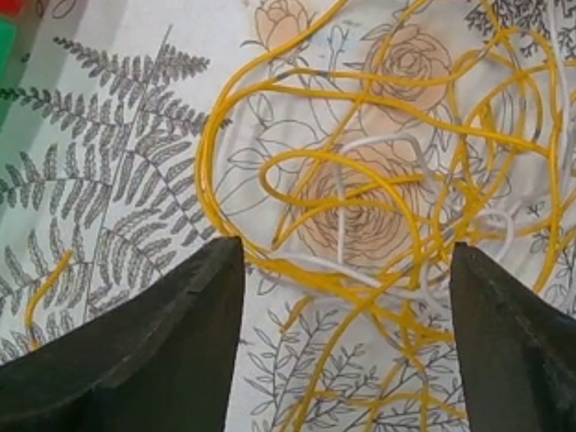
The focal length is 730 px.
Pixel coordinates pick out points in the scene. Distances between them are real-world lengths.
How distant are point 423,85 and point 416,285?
2.33 inches

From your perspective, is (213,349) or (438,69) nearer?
(213,349)

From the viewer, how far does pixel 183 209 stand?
226 mm

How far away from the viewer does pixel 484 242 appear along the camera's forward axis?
21.1 cm

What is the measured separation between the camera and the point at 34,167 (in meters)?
0.233

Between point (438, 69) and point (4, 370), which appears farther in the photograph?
point (438, 69)

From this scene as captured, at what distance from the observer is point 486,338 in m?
0.109

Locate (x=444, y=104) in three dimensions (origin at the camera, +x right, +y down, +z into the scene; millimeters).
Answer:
(46, -33, 209)

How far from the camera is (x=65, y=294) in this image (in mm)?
234

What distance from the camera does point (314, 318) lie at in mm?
221

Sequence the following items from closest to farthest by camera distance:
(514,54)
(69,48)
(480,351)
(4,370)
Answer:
(4,370), (480,351), (514,54), (69,48)

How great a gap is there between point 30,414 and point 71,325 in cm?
18.0

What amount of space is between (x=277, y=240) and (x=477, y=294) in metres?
0.109

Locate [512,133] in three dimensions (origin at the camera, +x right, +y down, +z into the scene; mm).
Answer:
(66, -24, 206)

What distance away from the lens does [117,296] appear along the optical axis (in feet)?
0.760

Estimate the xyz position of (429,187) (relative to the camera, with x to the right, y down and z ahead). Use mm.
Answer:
(42, -8, 212)

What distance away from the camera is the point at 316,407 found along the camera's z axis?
22.4 centimetres

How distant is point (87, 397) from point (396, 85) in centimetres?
15.7

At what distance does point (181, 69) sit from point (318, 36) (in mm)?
43

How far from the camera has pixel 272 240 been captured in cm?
22.2

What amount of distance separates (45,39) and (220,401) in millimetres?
144

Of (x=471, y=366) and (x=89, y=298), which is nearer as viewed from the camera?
(x=471, y=366)

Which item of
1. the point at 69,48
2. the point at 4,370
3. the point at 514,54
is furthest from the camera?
the point at 69,48
